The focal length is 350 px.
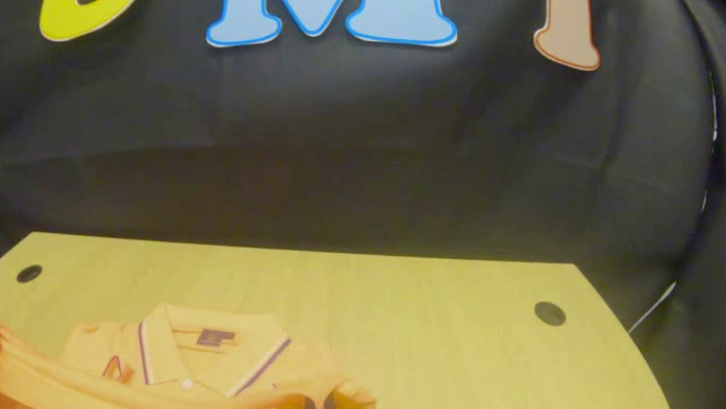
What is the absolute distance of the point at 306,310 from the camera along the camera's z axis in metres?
0.39

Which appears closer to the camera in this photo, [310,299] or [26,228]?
[310,299]

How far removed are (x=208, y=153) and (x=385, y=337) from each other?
1.236 ft

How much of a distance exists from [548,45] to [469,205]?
328 mm

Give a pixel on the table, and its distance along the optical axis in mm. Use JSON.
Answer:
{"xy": [484, 389], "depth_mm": 286}

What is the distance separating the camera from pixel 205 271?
0.44 meters

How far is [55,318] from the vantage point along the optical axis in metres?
0.28

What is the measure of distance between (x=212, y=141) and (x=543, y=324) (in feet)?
1.80

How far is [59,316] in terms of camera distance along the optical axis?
286 mm

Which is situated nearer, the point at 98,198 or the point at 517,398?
the point at 517,398

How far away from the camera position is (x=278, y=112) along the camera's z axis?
44.3 cm

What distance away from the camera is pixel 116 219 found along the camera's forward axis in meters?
0.49

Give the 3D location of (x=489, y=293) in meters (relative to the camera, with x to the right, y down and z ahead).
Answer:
(0.188, 0.139, 0.452)

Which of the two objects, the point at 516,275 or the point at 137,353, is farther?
the point at 516,275

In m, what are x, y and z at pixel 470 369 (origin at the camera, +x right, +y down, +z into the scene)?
(0.124, 0.196, 0.314)

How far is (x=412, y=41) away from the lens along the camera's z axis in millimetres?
415

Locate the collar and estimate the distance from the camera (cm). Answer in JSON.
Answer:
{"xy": [200, 353], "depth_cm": 28.7}

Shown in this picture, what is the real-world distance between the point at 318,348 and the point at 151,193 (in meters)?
0.39

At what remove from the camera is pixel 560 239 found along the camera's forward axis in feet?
1.79
